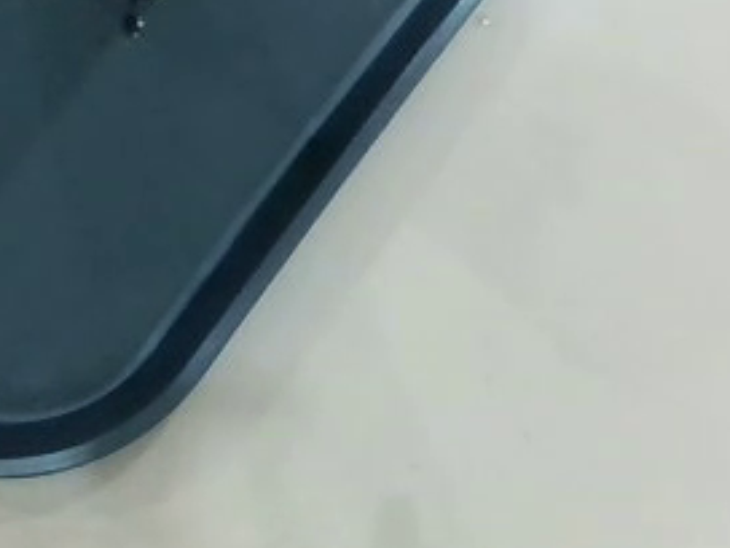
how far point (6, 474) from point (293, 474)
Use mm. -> It comes to 73 millimeters.
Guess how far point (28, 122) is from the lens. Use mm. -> Point (28, 122) sits about 243 millimeters away.
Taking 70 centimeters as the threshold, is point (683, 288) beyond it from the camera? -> no
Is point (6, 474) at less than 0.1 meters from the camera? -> no
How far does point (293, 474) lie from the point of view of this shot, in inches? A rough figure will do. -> That's 10 inches.
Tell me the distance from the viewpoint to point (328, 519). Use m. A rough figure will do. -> 0.24 meters, roughly.
